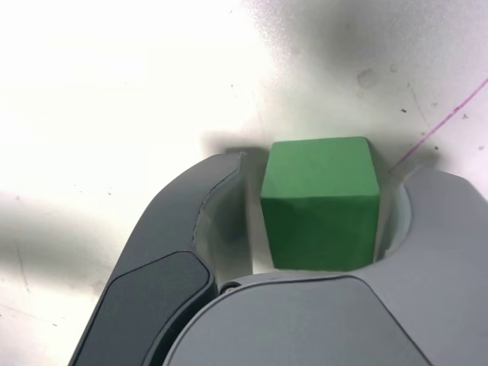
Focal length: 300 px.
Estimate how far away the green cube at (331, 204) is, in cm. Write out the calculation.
True span ≈ 4.0 cm
Edge pixels: (261, 204), (379, 204)
Span in the image = 379 - 261 = 118 px
Depth = focal length * true span / span in the image = 300 * 4.0 / 118 = 10.2 cm
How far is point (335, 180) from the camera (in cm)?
10.6
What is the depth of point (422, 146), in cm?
12.2
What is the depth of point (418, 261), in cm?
6.2
